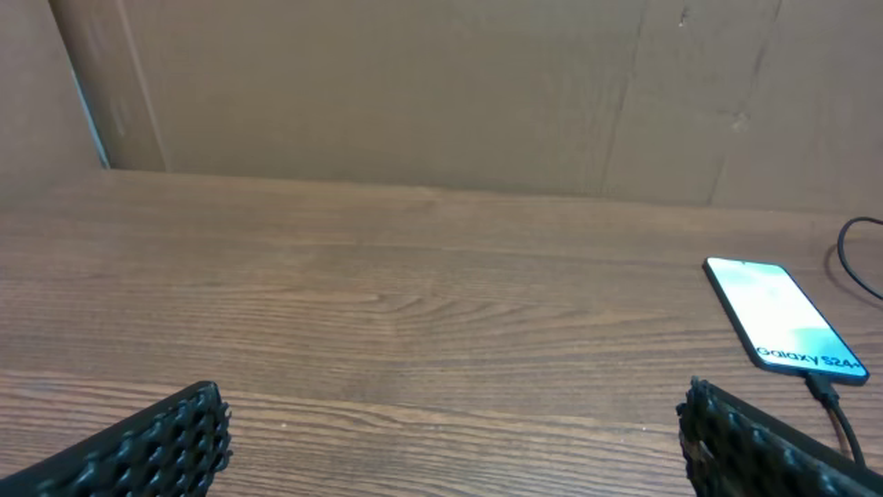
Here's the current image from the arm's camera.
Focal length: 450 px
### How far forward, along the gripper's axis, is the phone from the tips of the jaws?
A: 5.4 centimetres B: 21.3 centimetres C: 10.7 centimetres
B

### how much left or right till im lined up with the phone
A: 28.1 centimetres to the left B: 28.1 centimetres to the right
B

